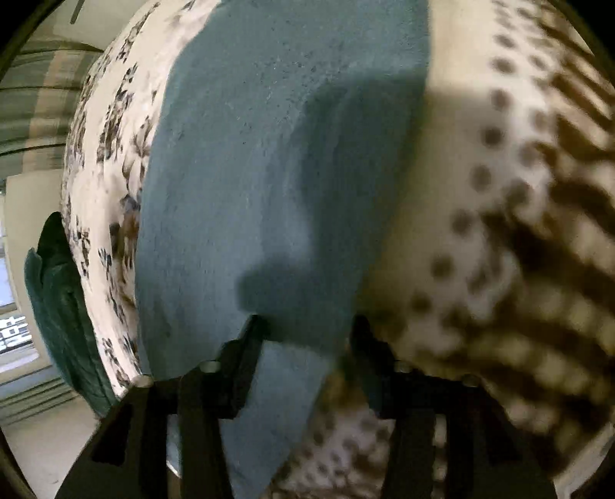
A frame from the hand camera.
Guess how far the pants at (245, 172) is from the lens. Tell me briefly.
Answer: The camera is 11.8 centimeters from the pants at (245, 172).
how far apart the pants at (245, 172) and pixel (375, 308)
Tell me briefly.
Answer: 9.4 centimeters or so.
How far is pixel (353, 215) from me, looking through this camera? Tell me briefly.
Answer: Somewhere near 9.4 centimeters.
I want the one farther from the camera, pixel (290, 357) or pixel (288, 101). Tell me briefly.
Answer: Pixel (290, 357) is the farther one.
